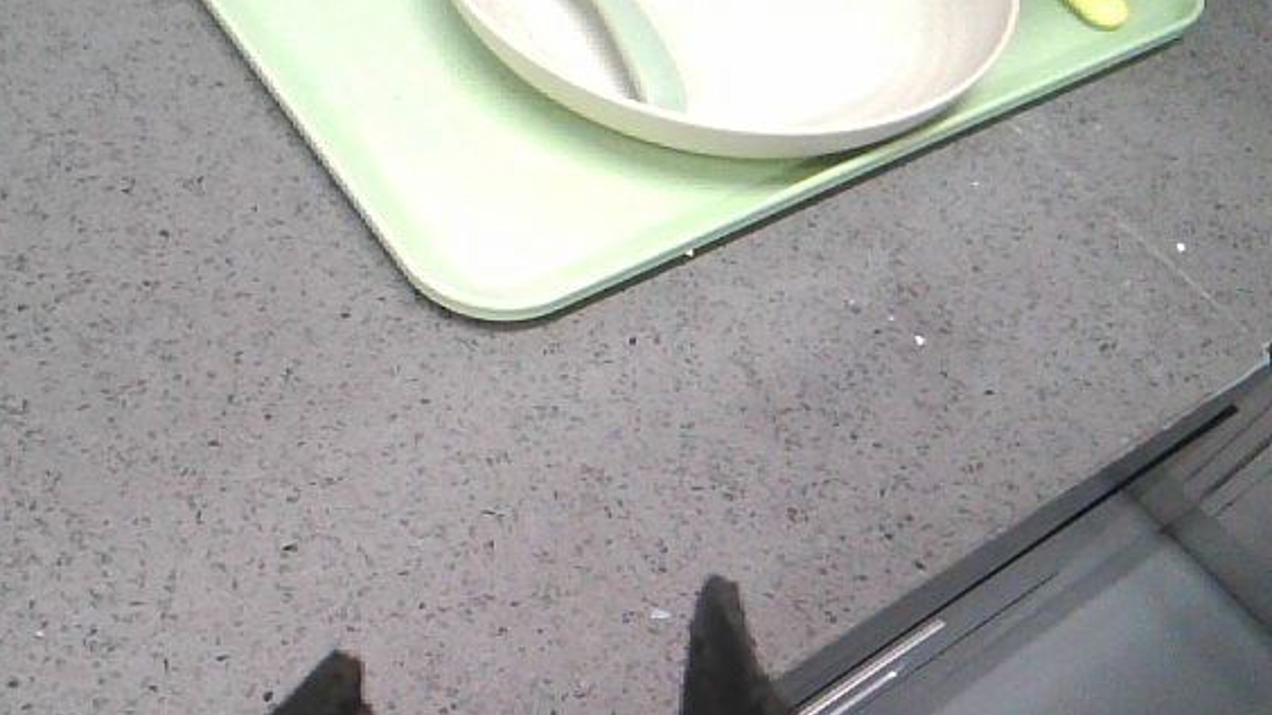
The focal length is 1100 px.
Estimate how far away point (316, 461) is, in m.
0.314
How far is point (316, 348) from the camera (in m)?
0.334
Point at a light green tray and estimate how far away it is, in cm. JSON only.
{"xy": [508, 204], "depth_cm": 37.3}
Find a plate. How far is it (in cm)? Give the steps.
Position in the image: (788, 75)
Opposite edges: (522, 76), (979, 76)
Span in the image = 979 − 522 = 457 px
True span ≈ 16.1 cm
Distance from the camera = focal length × true span / span in the image = 1100 × 16.1 / 457 = 38.8 cm
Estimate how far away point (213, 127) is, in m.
0.378
